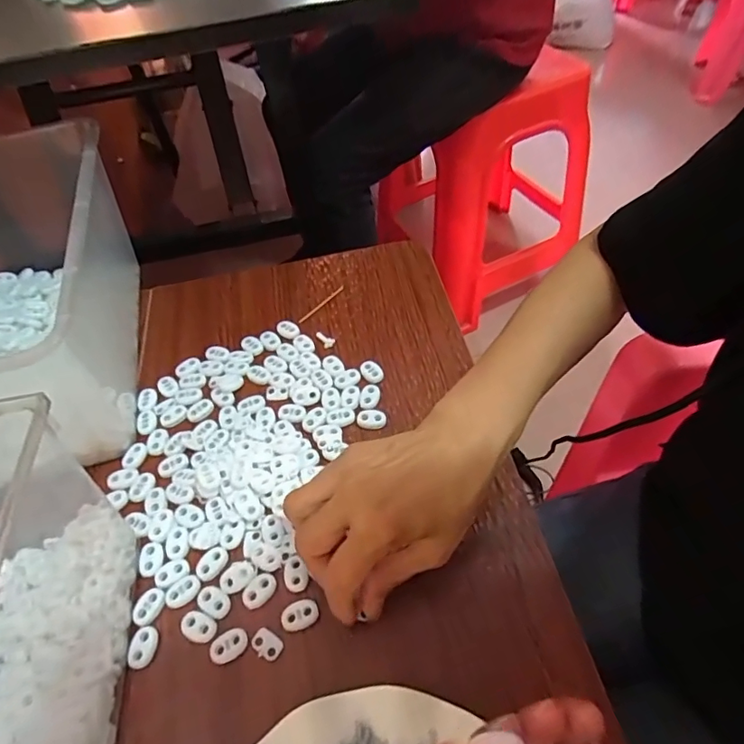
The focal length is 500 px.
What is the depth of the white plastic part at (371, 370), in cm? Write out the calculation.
Endpoints: (360, 372), (383, 372)
Physical span ≈ 1.9 cm
Span in pixels = 383 - 360 = 23 px
Distance = focal length × physical span / span in pixels = 500 × 1.9 / 23 = 41.3 cm
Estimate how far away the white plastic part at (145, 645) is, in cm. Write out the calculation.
Endpoints: (149, 625), (136, 670)
Physical span ≈ 2.8 cm
Span in pixels = √((149 - 136)² + (670 - 625)²) = 47 px
Distance = focal length × physical span / span in pixels = 500 × 2.8 / 47 = 29.8 cm
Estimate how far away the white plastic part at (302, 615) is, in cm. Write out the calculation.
Endpoints: (281, 615), (319, 615)
Physical span ≈ 2.3 cm
Span in pixels = 319 - 281 = 38 px
Distance = focal length × physical span / span in pixels = 500 × 2.3 / 38 = 30.3 cm
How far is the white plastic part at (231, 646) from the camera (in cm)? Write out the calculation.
Endpoints: (210, 659), (247, 634)
Physical span ≈ 2.7 cm
Span in pixels = √((247 - 210)² + (659 - 634)²) = 45 px
Distance = focal length × physical span / span in pixels = 500 × 2.7 / 45 = 30.0 cm
